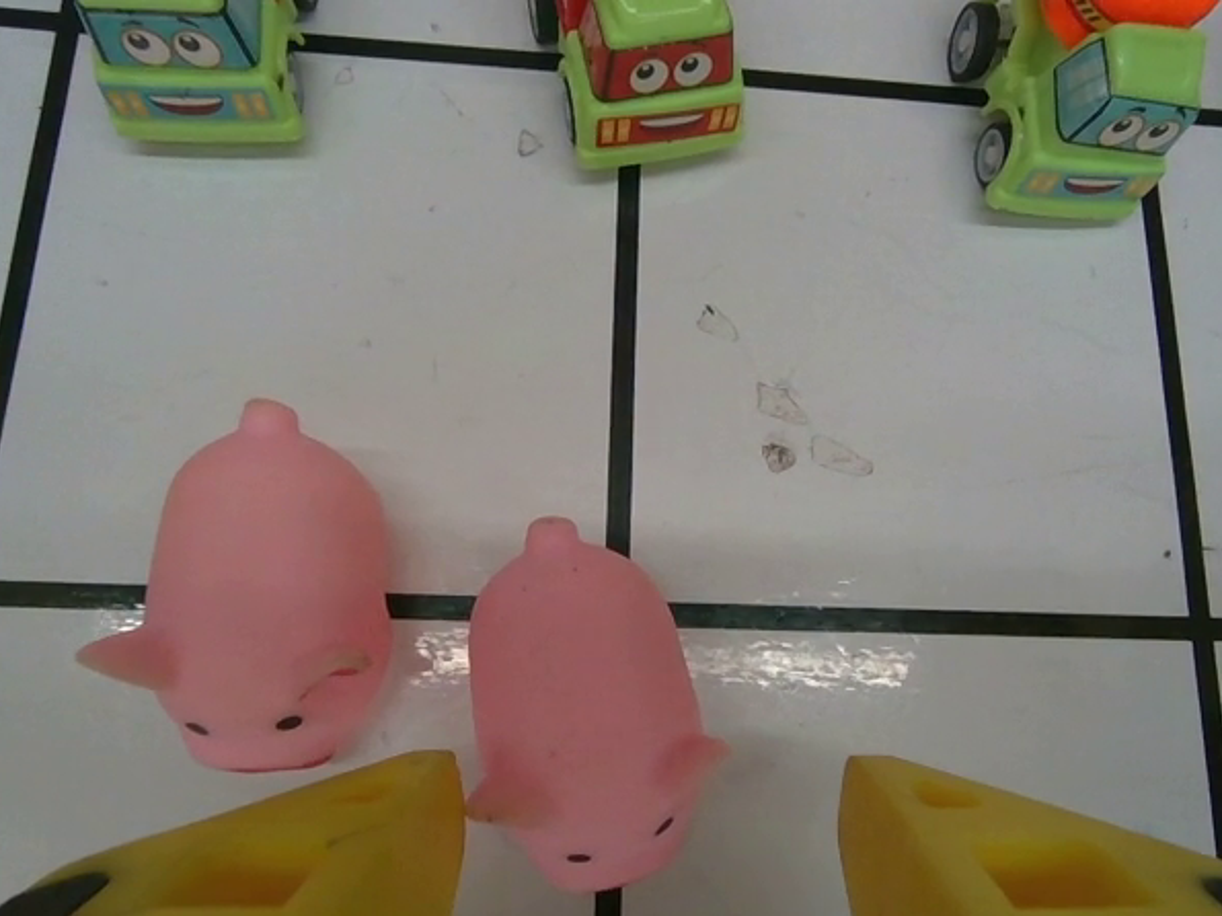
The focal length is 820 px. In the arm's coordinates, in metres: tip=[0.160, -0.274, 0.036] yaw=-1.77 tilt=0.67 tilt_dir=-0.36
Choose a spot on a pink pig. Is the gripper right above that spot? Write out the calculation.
Pink pig: at (261, 645)
Going straight down, the gripper lands at: (640, 780)
Offset right in the picture: about -0.047 m
Offset up in the picture: about 0.017 m
Picture right, in the arm's axes = (cos(yaw), sin(yaw)) = (cos(-1.77), sin(-1.77)) = (-0.198, -0.980)
Picture up, in the arm's axes = (-sin(yaw), cos(yaw)) = (0.980, -0.198)
Move = offset right * picture right + offset up * picture up = -0.047 * (-0.198, -0.980) + 0.017 * (0.980, -0.198) = (0.026, 0.043) m
Target = tip + move = (0.160, -0.274) + (0.026, 0.043) = (0.186, -0.231) m
Distance to move = sqrt(0.026^2 + 0.043^2) = 0.050 m
Lined up (within 0.02 m)? 0.050 >= 0.02, so no
